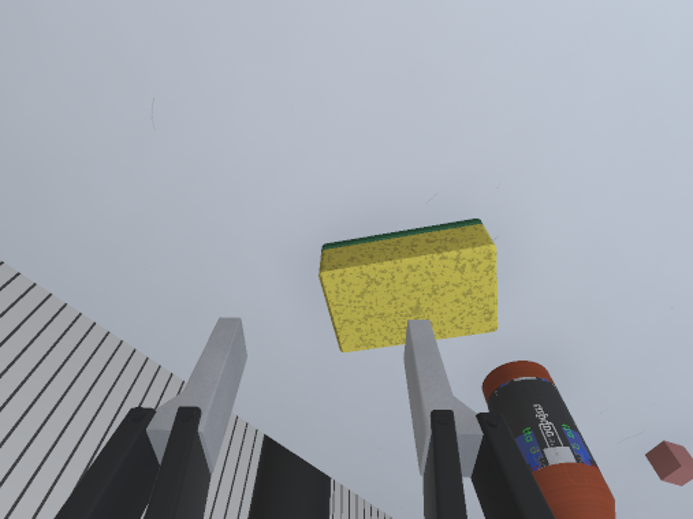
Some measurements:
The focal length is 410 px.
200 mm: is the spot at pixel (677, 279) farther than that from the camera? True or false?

True.

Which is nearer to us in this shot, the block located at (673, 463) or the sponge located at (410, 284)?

sponge

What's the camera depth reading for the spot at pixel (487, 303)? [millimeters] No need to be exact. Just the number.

235

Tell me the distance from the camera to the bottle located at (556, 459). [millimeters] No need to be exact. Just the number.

245

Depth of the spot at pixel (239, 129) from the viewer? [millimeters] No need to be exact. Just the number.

214

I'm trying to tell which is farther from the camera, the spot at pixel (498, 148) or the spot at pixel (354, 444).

spot at pixel (354, 444)

